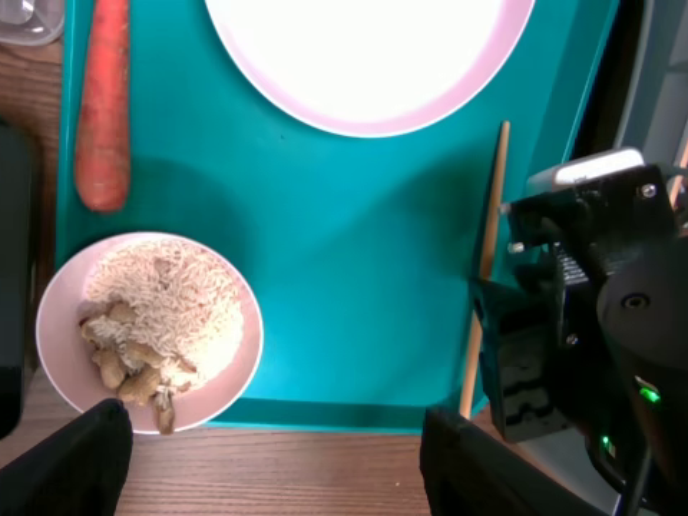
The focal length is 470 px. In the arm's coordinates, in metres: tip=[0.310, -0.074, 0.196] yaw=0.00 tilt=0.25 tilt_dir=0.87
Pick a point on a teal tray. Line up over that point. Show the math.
Teal tray: at (338, 215)
Spot straight below the gripper: (222, 228)
Gap right in the picture ~ 0.074 m
Gap up in the picture ~ 0.008 m
Picture right, in the arm's axes = (cos(yaw), sin(yaw)) = (cos(0.00), sin(0.00)) = (1.000, 0.000)
Picture up, in the arm's axes = (-sin(yaw), cos(yaw)) = (0.000, 1.000)
Move = gap right * picture right + gap up * picture up = 0.074 * (1.000, 0.000) + 0.008 * (0.000, 1.000) = (0.074, 0.008) m
Target = tip + move = (0.310, -0.074) + (0.074, 0.008) = (0.384, -0.066) m
Distance to move = sqrt(0.074**2 + 0.008**2) = 0.074 m
Lined up already (within 0.02 m)? 0.074 >= 0.02, so no
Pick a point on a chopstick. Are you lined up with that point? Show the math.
Chopstick: at (488, 250)
Spot straight below the gripper: (222, 228)
Gap right in the picture ~ 0.175 m
Gap up in the picture ~ -0.016 m
Picture right, in the arm's axes = (cos(yaw), sin(yaw)) = (cos(0.00), sin(0.00)) = (1.000, 0.000)
Picture up, in the arm's axes = (-sin(yaw), cos(yaw)) = (0.000, 1.000)
Move = gap right * picture right + gap up * picture up = 0.175 * (1.000, 0.000) + (-0.016) * (0.000, 1.000) = (0.175, -0.016) m
Target = tip + move = (0.310, -0.074) + (0.175, -0.016) = (0.485, -0.090) m
Distance to move = sqrt(0.175**2 + (-0.016)**2) = 0.176 m
Lined up (within 0.02 m)? 0.176 >= 0.02, so no
